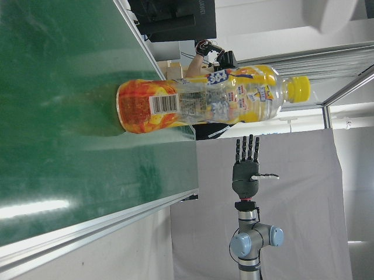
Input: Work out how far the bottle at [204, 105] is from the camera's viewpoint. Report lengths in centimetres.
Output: 31.8 cm
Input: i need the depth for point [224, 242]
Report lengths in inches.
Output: 56.3 in
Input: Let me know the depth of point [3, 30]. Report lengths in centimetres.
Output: 15.3 cm
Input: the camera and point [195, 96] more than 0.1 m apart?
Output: yes
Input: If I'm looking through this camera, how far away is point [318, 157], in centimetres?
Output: 144.7 cm
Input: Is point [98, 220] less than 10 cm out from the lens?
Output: no
